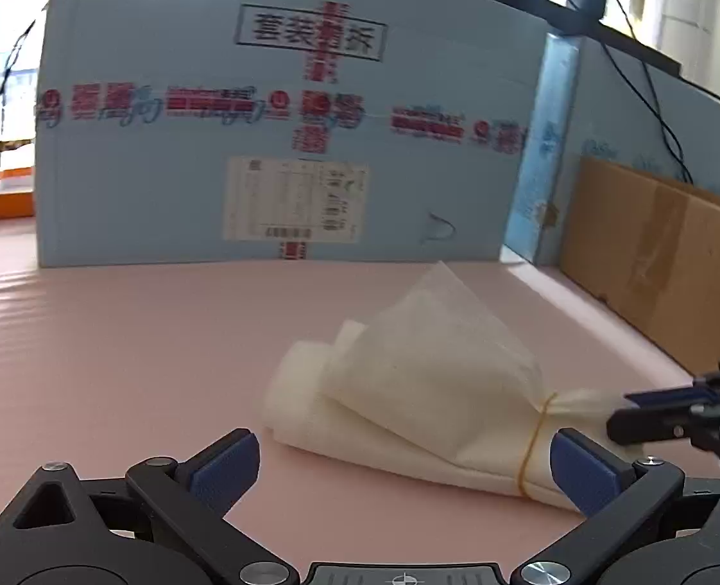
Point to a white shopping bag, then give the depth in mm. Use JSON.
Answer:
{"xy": [425, 382], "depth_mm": 197}

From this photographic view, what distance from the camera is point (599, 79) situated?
46.0cm

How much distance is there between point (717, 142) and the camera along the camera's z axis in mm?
526

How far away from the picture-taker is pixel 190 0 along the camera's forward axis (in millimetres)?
322

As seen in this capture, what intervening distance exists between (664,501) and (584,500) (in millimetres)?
37

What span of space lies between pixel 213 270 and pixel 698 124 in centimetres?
63.3

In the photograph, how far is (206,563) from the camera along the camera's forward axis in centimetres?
6.2

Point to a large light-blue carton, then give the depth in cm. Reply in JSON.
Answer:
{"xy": [291, 131], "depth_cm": 39.8}

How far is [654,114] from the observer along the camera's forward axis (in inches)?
18.67

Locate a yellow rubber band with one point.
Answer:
[533,440]

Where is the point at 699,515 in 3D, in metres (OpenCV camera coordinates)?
(0.068, 0.045, 0.071)

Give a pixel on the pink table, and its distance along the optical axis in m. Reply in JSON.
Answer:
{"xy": [117, 363], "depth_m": 0.261}

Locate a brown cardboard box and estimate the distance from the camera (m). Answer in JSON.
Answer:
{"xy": [695, 260], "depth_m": 0.328}

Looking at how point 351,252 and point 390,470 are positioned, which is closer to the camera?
point 390,470

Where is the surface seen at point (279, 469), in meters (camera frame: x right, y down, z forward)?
(-0.038, 0.079, 0.205)

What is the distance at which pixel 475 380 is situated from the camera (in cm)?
18.7

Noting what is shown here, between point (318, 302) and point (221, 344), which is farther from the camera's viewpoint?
point (318, 302)

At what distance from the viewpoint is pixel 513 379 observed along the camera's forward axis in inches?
7.23

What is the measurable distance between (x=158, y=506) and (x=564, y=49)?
0.56 m

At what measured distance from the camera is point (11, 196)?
46.7cm

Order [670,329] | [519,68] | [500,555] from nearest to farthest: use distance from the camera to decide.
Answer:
[500,555] < [670,329] < [519,68]

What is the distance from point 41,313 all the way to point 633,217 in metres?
0.52
